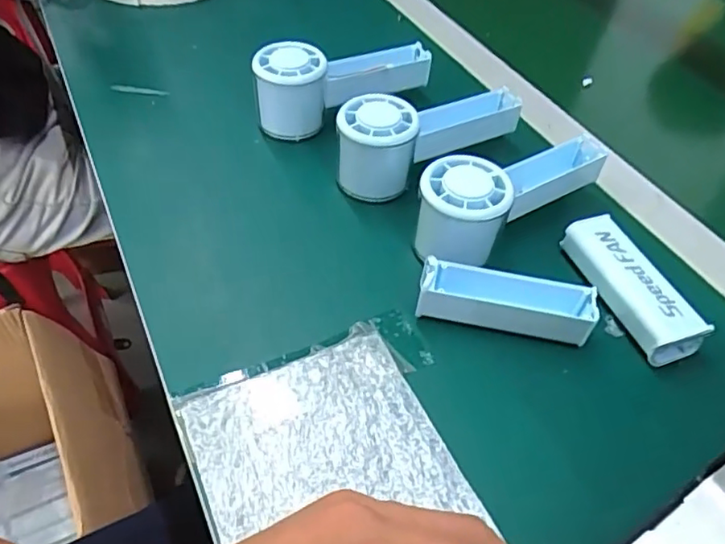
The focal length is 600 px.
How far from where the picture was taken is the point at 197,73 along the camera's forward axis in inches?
20.63

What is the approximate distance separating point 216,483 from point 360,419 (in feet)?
0.270

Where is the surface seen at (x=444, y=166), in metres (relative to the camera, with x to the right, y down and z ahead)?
(0.052, -0.068, 0.386)

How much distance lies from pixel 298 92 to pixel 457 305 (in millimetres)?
214

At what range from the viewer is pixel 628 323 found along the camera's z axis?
14.45 inches

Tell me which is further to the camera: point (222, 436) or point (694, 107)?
point (694, 107)

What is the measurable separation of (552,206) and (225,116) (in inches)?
11.27

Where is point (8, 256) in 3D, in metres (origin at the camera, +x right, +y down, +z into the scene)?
(-0.449, -0.020, 0.733)

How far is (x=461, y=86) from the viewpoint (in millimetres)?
550

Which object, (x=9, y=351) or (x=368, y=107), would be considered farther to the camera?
(x=9, y=351)

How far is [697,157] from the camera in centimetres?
157.8

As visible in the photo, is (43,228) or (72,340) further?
(72,340)

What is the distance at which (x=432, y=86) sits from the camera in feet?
1.757

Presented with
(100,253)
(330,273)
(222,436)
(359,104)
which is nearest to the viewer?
(222,436)

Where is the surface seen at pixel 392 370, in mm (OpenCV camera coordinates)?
(17, 57, 348)

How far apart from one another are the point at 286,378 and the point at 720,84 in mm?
1452

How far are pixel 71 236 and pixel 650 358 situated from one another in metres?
0.665

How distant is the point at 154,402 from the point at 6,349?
388mm

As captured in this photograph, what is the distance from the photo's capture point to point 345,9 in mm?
727

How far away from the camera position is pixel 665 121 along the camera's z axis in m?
1.557

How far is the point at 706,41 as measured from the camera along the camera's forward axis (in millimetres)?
1327

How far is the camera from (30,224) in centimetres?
70.1

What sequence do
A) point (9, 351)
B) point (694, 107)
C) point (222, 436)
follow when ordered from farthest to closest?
point (694, 107)
point (9, 351)
point (222, 436)
